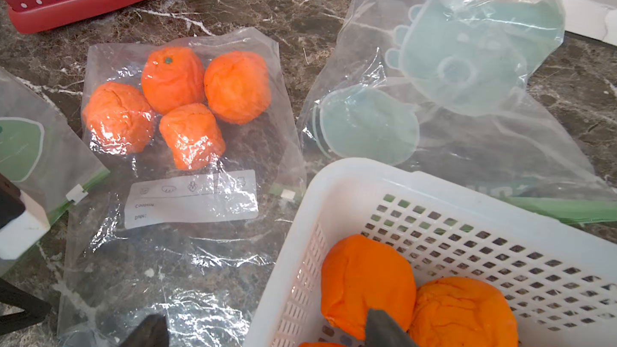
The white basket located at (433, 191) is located 150 mm from the end effector's fingertips.
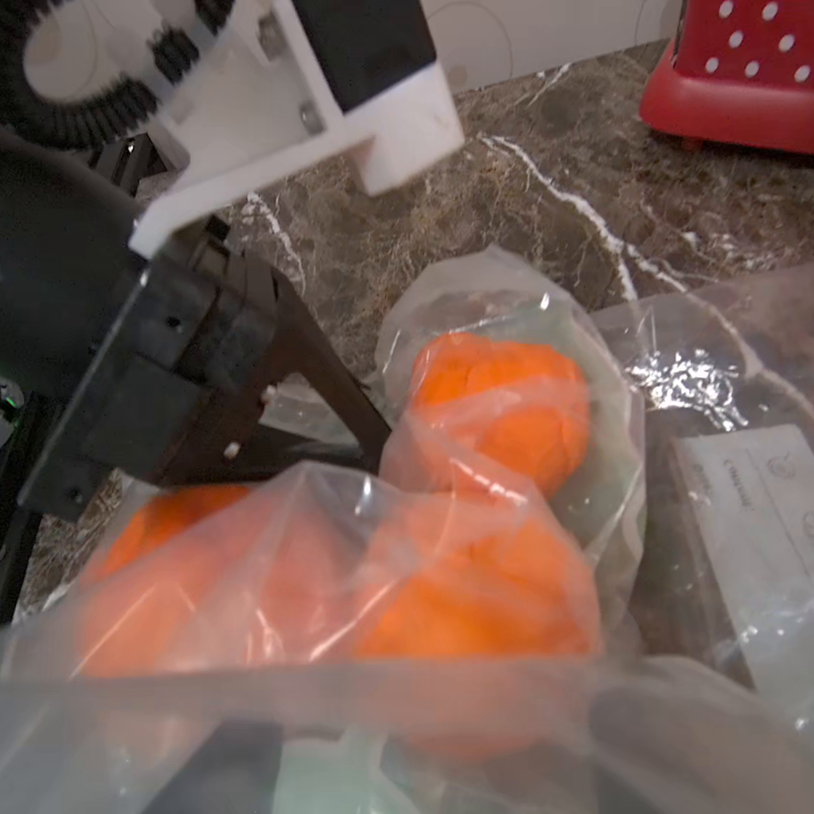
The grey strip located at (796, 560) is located 147 mm from the end effector's fingertips.
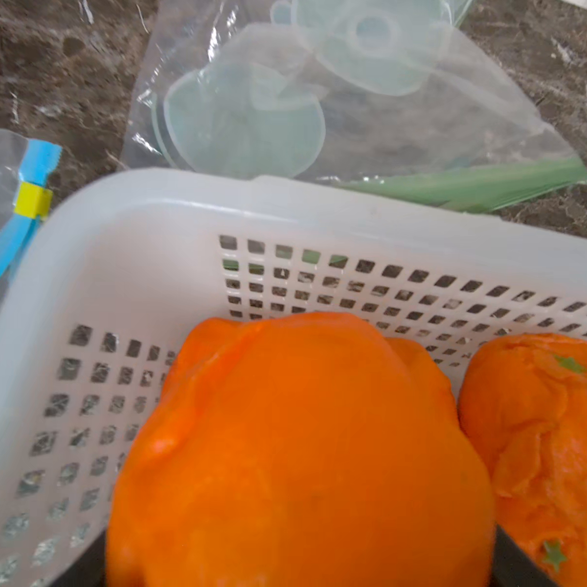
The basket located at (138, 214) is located 95 mm from the end effector's fingertips.
